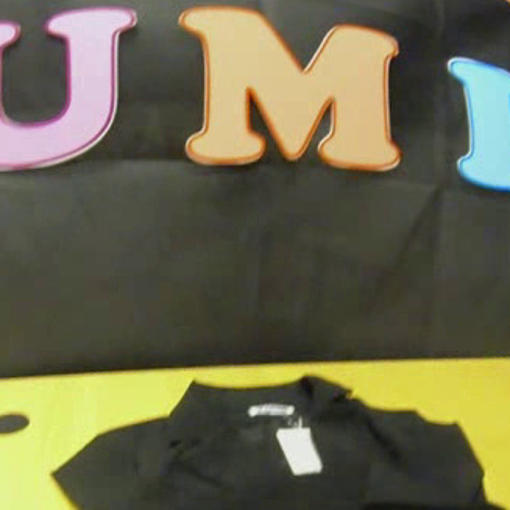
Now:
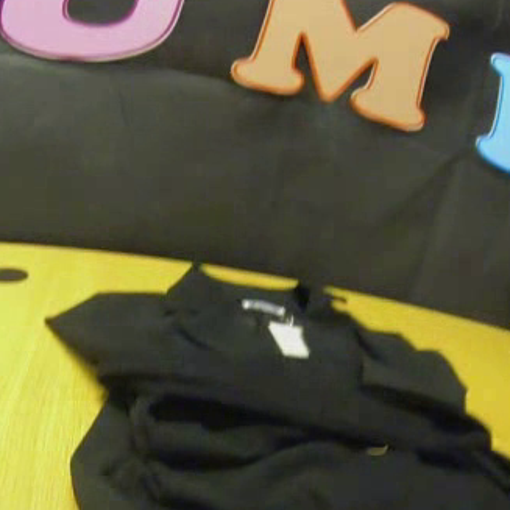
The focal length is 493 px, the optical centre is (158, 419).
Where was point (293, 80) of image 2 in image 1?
[254, 145]
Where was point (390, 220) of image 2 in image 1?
[389, 274]
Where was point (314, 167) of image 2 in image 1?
[297, 237]
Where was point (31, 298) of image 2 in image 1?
[35, 449]
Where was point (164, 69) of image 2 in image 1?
[118, 160]
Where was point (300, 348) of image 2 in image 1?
[309, 458]
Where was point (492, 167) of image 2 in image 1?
[479, 188]
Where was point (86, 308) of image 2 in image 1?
[88, 454]
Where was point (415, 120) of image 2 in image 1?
[390, 158]
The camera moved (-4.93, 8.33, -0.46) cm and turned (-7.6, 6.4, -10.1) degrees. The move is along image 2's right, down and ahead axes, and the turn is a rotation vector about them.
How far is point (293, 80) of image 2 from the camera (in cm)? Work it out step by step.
Match in image 1: (254, 145)
Lens distortion: too large to triangulate
Estimated depth ≈ 52.8 cm
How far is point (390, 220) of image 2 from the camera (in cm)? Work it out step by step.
Match in image 1: (389, 274)
Lens distortion: too large to triangulate
Estimated depth ≈ 68.1 cm
